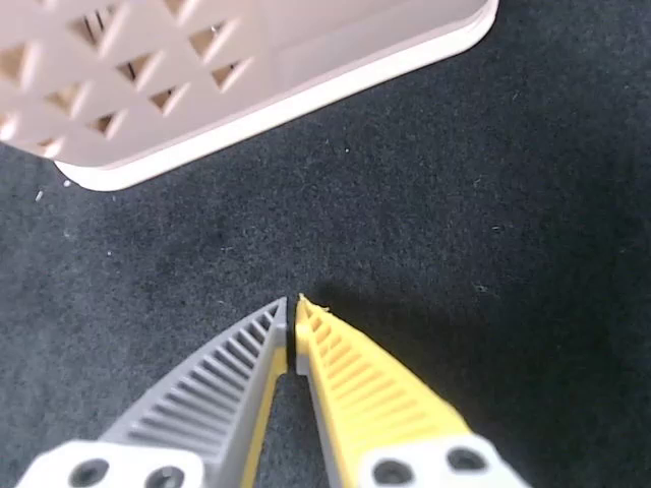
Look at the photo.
What distance separates the surface at (206, 256) from the camera in mm? Answer in JSON. -> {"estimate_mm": 140}
If you measured from the camera, would the surface at (403, 465) or the surface at (426, 346) be closer? Answer in JSON. -> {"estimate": "surface at (403, 465)"}
In this picture, how far from the camera is the surface at (635, 465) in mm? Answer in JSON. -> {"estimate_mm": 132}
Which is further into the scene, the surface at (479, 255) or the surface at (238, 371)? Answer in JSON. -> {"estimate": "surface at (479, 255)"}
So how far away from us is the surface at (334, 291) in this picture in mm? Answer in JSON. -> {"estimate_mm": 138}
Can you measure the surface at (238, 371) to the surface at (479, 255) in mm? Answer in JSON. -> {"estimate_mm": 79}
